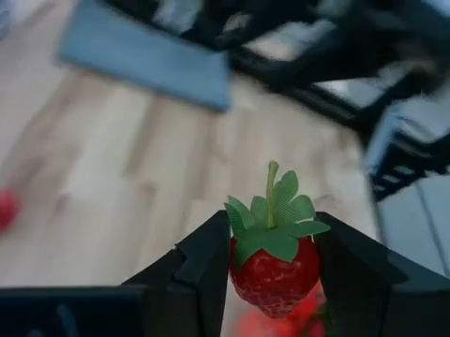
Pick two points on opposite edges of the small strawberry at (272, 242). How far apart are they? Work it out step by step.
Physical size ≈ 3.4 cm
Edge pixels: (231, 277), (314, 209)
Apparent size = √((314 - 231)² + (277 - 209)²) = 107 px
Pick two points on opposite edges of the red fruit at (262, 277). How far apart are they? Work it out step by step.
Physical size ≈ 2.7 cm
Edge pixels: (232, 278), (318, 277)
Apparent size = √((318 - 232)² + (278 - 277)²) = 86 px
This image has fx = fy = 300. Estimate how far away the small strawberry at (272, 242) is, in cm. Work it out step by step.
Distance from the camera = focal length · physical size / apparent size = 300 · 3.4 / 107 = 9.5 cm
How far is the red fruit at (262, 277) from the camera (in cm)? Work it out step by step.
Distance from the camera = focal length · physical size / apparent size = 300 · 2.7 / 86 = 9.4 cm
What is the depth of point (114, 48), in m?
0.41
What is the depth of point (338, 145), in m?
0.58
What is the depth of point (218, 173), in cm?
40.6
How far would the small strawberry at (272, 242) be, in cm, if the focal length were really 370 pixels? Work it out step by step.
Distance from the camera = focal length · physical size / apparent size = 370 · 3.4 / 107 = 11.8 cm
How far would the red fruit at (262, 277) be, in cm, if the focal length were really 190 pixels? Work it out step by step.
Distance from the camera = focal length · physical size / apparent size = 190 · 2.7 / 86 = 6.0 cm
